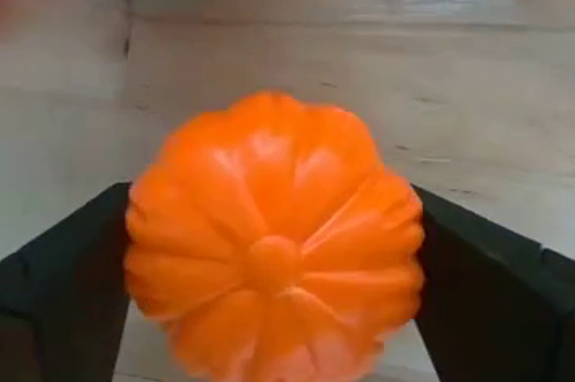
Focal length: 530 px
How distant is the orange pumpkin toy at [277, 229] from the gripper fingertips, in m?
0.029
